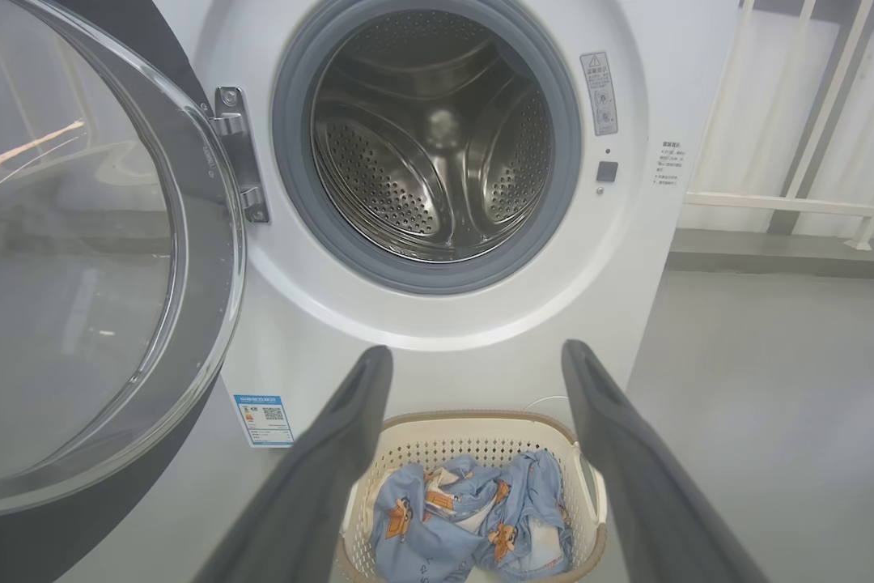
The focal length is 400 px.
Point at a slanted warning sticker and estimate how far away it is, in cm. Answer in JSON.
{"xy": [601, 92], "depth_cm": 41.0}
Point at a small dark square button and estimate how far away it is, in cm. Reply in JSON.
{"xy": [606, 171], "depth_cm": 45.2}
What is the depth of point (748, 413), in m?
0.785
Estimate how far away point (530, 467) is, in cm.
54.8
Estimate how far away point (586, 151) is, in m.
0.441
